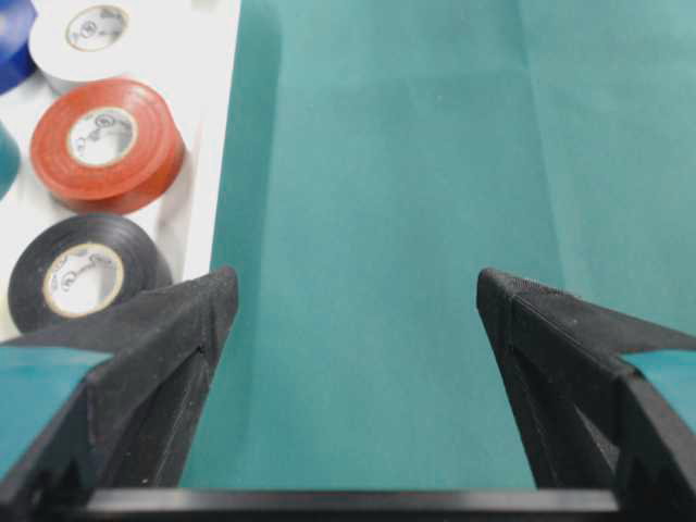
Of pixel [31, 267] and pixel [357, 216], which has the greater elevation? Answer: pixel [31, 267]
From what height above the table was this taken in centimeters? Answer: 29.8 centimeters
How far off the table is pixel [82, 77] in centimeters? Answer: 2.1 centimeters
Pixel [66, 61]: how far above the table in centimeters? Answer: 2.1 centimeters
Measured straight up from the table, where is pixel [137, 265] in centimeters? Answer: 2.0 centimeters
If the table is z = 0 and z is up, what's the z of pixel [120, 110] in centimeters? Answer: 2.1 centimeters
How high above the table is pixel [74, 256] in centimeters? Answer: 1.6 centimeters
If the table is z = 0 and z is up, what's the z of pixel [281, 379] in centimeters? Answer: 0.0 centimeters
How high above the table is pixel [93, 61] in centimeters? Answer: 2.1 centimeters
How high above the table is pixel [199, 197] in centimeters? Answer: 4.0 centimeters
